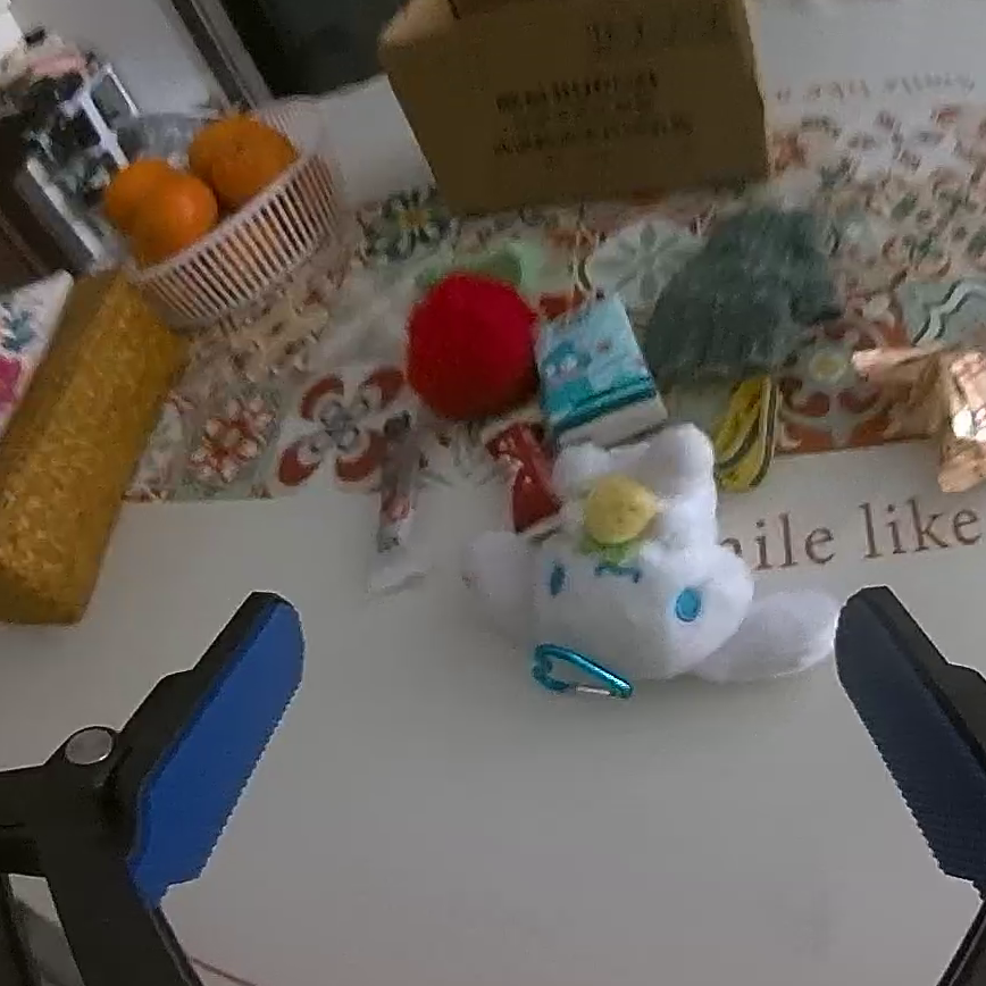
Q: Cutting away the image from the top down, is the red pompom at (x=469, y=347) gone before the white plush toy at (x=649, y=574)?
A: yes
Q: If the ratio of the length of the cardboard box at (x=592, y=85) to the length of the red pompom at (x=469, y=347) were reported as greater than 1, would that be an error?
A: no
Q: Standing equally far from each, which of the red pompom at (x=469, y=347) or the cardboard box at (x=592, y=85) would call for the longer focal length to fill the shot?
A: the red pompom
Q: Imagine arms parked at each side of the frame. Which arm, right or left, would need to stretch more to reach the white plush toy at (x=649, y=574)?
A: left
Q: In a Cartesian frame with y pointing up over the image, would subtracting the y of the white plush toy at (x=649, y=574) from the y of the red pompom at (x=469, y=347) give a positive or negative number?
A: positive
